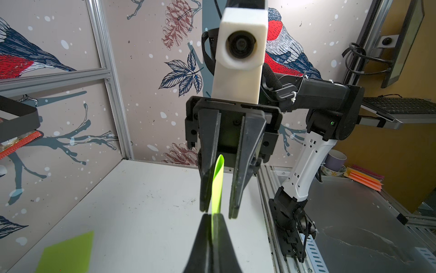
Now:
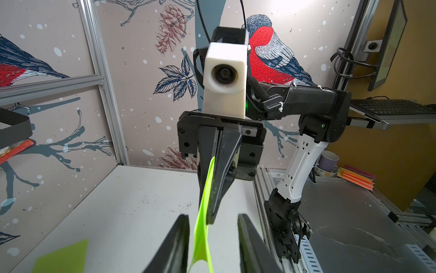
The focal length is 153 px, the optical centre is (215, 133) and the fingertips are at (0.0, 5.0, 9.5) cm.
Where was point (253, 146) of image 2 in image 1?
[268, 134]
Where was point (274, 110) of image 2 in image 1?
[287, 100]
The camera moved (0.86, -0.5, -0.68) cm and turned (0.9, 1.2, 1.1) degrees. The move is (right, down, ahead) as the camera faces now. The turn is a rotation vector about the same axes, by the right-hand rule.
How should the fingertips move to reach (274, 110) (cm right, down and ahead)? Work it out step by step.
In image 1: (287, 100)
Lens distortion: small
With the camera's turn undone = (287, 100) rotated by (-0.9, -1.2, -1.1) degrees = (282, 101)
Disparity in y = 101 - 110 = -9 px, too small to triangulate
Estimated depth ≈ 25.7 cm
Right of the camera ≈ 10.0 cm
Down from the camera ≈ -3.6 cm
From the fingertips = (right, down, depth) - fingertips = (10.0, -3.6, 25.7) - (0.0, 5.0, 9.5) = (10.0, -8.6, 16.2) cm
Would the fingertips close on that exact spot? no
